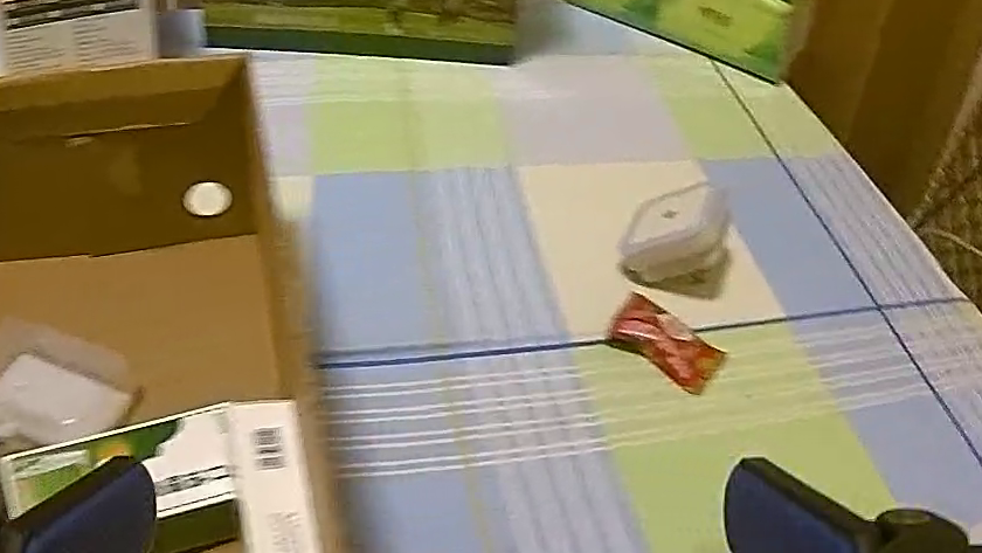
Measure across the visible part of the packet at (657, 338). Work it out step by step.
Real size ≈ 7.0 cm
Endpoints: (615, 312), (715, 375)
Apparent size = √((715 − 615)² + (375 − 312)²) = 118 px
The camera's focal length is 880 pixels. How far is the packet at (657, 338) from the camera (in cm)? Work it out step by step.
Distance = focal length × real size ÷ apparent size = 880 × 7.0 ÷ 118 = 52.2 cm
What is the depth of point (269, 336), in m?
0.483
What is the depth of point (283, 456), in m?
0.339
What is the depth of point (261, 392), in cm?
45.3
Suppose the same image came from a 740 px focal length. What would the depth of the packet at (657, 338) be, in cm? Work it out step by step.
Distance = focal length × real size ÷ apparent size = 740 × 7.0 ÷ 118 = 43.9 cm
